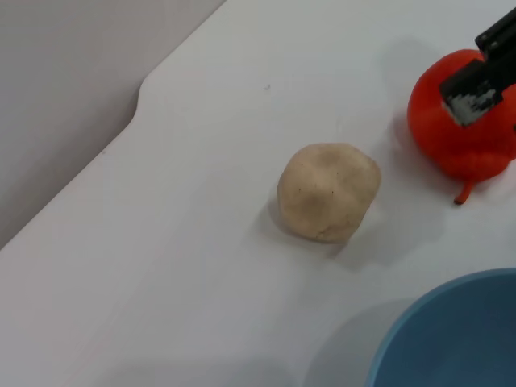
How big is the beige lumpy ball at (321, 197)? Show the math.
Physical size ≈ 6.1 cm
Edge pixels: (303, 235), (349, 144)
Size in pixels = √((349 − 303)² + (235 − 144)²) = 102 px
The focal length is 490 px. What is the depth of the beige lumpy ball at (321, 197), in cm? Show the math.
Depth = focal length × physical size / size in pixels = 490 × 6.1 / 102 = 29.3 cm
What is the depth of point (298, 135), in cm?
36.5
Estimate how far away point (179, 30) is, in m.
0.435
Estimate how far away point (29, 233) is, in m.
0.327
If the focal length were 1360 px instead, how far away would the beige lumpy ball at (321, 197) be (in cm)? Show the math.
Depth = focal length × physical size / size in pixels = 1360 × 6.1 / 102 = 81.3 cm
